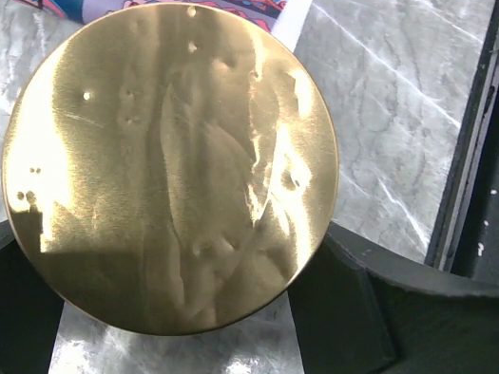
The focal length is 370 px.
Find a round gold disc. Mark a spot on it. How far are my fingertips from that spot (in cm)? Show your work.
Where the fingertips would meet: at (180, 200), depth ~ 14.9 cm
Round gold disc: at (170, 156), depth ~ 8.8 cm
Ahead = object depth - fingertip depth = 8.8 - 14.9 = -6.1 cm
Right of the fingertips ~ 0.0 cm
Down from the fingertips ~ -1.8 cm
Straight-line distance = sqrt(ahead**2 + right**2 + down**2) = sqrt((-6.1)**2 + 0.0**2 + (-1.8)**2) = 6.4 cm
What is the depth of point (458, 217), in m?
0.15
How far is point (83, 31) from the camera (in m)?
0.09
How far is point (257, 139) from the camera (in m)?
0.09
